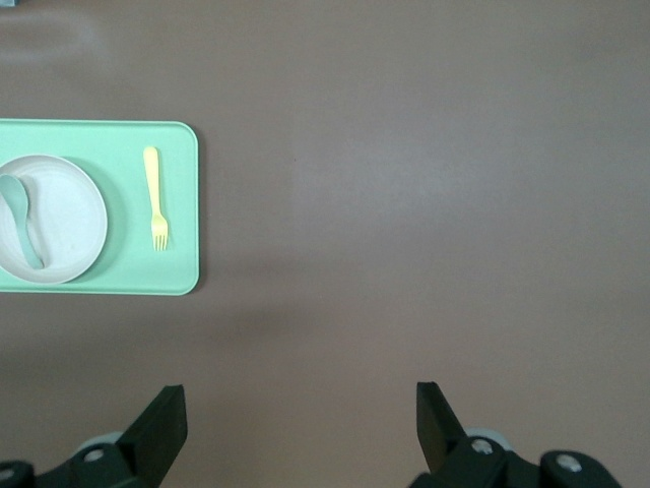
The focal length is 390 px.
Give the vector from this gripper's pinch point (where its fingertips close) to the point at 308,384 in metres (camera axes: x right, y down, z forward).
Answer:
(-0.020, 0.163, 0.465)

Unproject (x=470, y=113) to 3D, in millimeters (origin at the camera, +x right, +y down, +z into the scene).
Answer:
(217, -200, 591)

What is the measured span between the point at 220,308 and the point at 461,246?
1.276 ft

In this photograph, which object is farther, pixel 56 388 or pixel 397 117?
pixel 56 388

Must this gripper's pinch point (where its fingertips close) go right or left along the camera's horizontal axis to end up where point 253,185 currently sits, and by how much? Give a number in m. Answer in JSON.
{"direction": "left", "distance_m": 0.103}

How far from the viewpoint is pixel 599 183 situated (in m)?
0.598

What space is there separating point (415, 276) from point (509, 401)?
25.6 centimetres

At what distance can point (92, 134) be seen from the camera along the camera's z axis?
23.51 inches

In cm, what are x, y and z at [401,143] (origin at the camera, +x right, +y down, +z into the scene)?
(11.3, -15.5, 59.7)

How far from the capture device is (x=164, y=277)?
24.17 inches

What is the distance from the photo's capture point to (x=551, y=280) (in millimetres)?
611

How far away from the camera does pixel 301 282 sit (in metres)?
0.616

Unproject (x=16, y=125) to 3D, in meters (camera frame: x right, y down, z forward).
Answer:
(-0.477, -0.184, 0.597)

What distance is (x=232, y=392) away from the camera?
24.86 inches

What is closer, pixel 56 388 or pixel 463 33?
pixel 463 33

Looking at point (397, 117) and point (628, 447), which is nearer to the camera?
point (397, 117)

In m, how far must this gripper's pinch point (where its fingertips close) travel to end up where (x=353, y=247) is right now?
0.454

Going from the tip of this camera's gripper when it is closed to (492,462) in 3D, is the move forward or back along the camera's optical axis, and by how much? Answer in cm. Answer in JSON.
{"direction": "back", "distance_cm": 6.7}

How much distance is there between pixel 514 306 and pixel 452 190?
0.681 ft

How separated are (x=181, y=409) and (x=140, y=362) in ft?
1.833

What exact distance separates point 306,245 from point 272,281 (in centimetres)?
7.7

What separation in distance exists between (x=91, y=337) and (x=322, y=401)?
0.385 metres

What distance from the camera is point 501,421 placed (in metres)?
0.631

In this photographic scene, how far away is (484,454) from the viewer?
0.326ft

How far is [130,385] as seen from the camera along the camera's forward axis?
2.074ft
